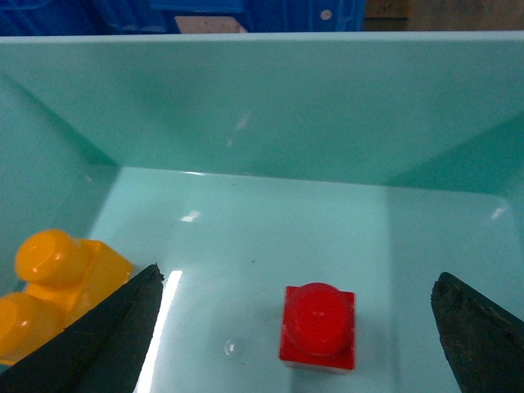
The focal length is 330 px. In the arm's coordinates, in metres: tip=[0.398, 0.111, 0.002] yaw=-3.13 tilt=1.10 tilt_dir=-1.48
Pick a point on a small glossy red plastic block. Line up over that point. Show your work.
Small glossy red plastic block: pixel (317, 336)
Where the gripper would land: (300, 303)
Error right in the image ~ 0.005 m
Error up in the image ~ -0.011 m
Image right, in the arm's axes = (cos(yaw), sin(yaw)) = (cos(-3.13), sin(-3.13)) = (-1.000, -0.012)
Image up, in the arm's axes = (-sin(yaw), cos(yaw)) = (0.012, -1.000)
Move = error right * image right + error up * image up = 0.005 * (-1.000, -0.012) + (-0.011) * (0.012, -1.000) = (-0.005, 0.011) m
Goal = tip + move = (0.398, 0.111) + (-0.005, 0.011) = (0.393, 0.122) m
Distance to move = sqrt((-0.005)**2 + 0.011**2) = 0.012 m
Lined up before the move (within 0.02 m)? 0.012 < 0.02, so yes
